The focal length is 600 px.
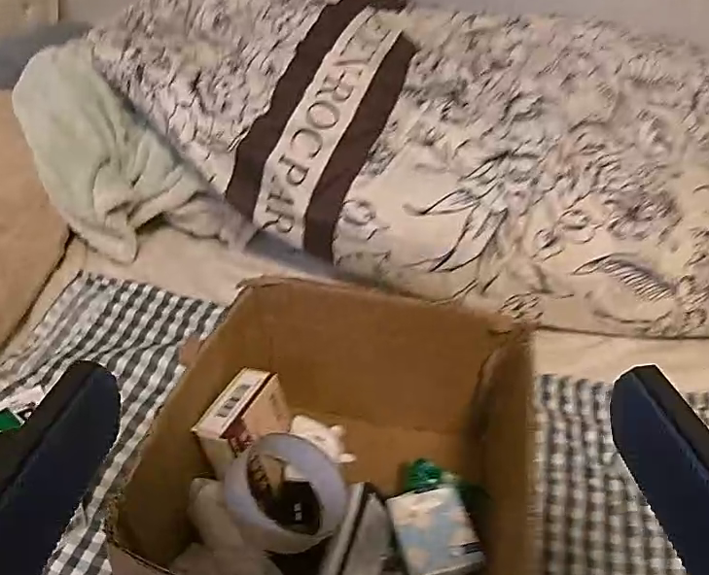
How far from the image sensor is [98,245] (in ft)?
2.329

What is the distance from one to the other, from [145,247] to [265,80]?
0.275 metres

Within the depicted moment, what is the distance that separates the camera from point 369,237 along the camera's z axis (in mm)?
632

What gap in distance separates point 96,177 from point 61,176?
0.148 feet

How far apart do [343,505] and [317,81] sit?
442 millimetres

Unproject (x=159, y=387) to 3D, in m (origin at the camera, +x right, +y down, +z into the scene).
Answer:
(-0.187, 0.100, 0.559)

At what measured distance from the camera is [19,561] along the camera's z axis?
0.075 m

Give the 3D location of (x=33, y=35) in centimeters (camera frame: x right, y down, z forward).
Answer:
(-84.1, -62.3, 129.5)

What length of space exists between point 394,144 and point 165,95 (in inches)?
11.02

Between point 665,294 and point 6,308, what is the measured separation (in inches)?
28.68

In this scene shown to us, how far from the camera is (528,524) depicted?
1.019ft

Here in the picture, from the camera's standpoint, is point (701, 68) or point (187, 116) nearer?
point (187, 116)

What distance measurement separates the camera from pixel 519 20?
857mm

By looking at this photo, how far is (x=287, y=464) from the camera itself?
1.438ft

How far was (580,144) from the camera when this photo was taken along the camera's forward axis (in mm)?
665

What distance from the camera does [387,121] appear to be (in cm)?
63.3

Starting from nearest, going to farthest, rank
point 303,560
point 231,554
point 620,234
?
point 231,554 < point 303,560 < point 620,234

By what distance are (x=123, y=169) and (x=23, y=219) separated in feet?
0.478

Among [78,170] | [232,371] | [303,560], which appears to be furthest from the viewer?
[78,170]

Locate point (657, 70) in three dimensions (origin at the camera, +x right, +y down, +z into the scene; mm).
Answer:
(457, -312, 774)

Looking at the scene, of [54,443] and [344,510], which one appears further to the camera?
[344,510]

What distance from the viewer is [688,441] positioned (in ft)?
0.282

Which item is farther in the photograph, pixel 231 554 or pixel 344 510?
pixel 344 510
